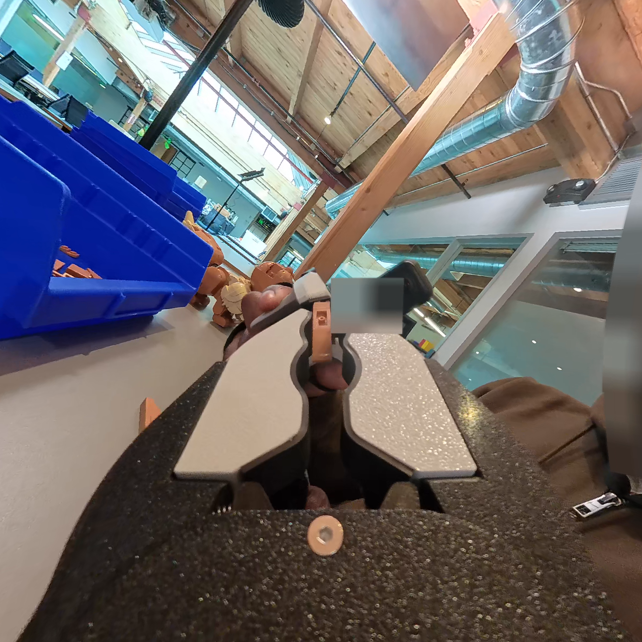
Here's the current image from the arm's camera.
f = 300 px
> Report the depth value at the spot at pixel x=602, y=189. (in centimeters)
203.5 cm or so.
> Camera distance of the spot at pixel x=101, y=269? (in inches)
The spot at pixel x=101, y=269 sits about 13.7 in away.
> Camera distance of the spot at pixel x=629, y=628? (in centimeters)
Around 16.1 cm.
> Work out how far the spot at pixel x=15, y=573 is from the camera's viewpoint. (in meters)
Looks like 0.099 m.
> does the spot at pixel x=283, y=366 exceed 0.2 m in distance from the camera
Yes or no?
no
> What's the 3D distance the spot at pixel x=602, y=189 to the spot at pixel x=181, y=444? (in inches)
Best guess: 115.5 in.
